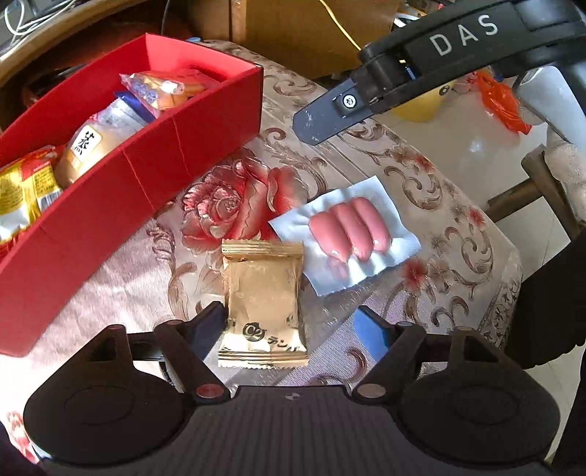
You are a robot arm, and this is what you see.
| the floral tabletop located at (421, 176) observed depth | 229 millimeters |
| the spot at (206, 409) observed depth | 53 millimeters |
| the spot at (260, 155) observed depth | 214 millimeters |
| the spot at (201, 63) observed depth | 192 millimeters |
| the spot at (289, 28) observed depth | 358 millimeters |
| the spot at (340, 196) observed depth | 193 millimeters |
